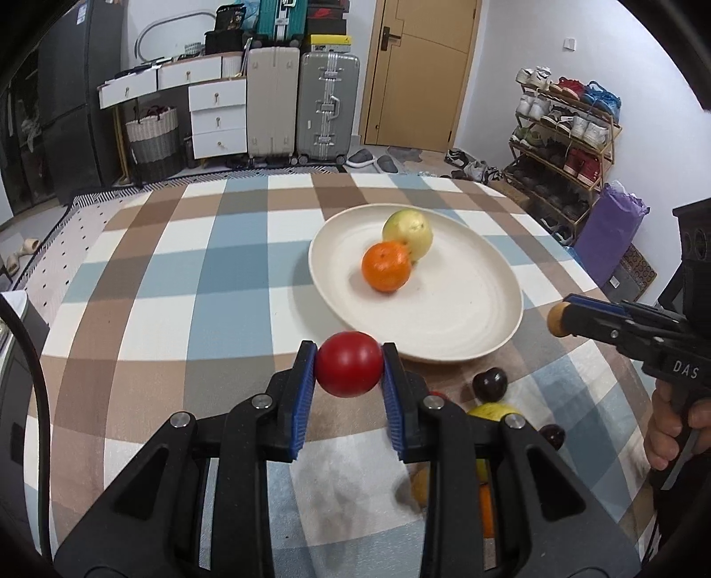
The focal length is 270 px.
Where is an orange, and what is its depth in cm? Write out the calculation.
Location: (386, 267)
Edges: (381, 243), (391, 291)
Apparent span = sqrt((391 - 381)^2 + (291 - 243)^2) = 49 px
True span: about 4.5 cm
Distance = focal length * true span / apparent span = 270 * 4.5 / 49 = 24.8 cm
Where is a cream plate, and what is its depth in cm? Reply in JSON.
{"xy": [457, 307], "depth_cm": 25.3}
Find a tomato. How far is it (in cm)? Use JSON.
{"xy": [349, 360], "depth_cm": 9.4}
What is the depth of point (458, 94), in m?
2.003
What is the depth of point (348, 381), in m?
0.093
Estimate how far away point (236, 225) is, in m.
0.320
